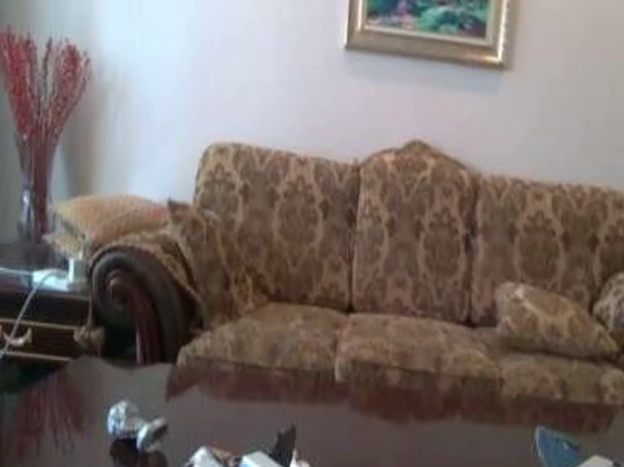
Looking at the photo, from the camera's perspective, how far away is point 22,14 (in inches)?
110.74

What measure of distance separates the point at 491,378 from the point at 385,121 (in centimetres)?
128.6

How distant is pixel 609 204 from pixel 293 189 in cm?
147.8

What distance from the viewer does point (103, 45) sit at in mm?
2764

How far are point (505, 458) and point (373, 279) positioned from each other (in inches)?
51.25

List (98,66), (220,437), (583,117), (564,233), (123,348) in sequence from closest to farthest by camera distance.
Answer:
(220,437), (123,348), (564,233), (583,117), (98,66)

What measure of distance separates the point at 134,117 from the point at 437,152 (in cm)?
157.3

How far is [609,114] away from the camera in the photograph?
2.402 m

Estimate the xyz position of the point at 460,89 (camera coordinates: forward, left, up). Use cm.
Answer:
(251.7, -77.5, 56.0)

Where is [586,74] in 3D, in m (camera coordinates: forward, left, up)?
(2.410, -1.414, 0.622)

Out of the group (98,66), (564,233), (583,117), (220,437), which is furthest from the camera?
(98,66)

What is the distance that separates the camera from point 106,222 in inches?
89.06

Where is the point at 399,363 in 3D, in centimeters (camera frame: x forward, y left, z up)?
(167.2, -30.5, -33.5)

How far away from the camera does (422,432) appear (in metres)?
1.084

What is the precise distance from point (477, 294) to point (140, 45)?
194.1 centimetres

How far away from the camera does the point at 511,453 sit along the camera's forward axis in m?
1.008

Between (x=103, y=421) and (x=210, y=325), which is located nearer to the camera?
(x=103, y=421)

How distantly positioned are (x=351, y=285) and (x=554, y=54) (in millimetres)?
1374

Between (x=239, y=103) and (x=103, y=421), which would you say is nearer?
(x=103, y=421)

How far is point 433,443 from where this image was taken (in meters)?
1.045

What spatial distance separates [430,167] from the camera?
2.312m

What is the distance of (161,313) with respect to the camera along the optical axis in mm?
1822
